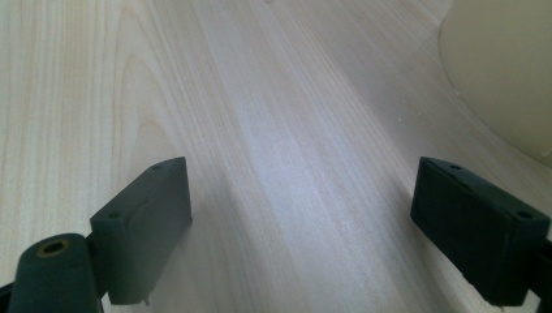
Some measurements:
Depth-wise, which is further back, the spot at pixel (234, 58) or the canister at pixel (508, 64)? The spot at pixel (234, 58)
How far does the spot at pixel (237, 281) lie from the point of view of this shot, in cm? 9.2 cm
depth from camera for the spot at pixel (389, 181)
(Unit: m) 0.108 m
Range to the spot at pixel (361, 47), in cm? 14.4 cm
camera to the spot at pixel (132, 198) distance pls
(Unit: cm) 6.3 cm
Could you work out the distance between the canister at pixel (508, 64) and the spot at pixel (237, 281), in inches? 4.9 in
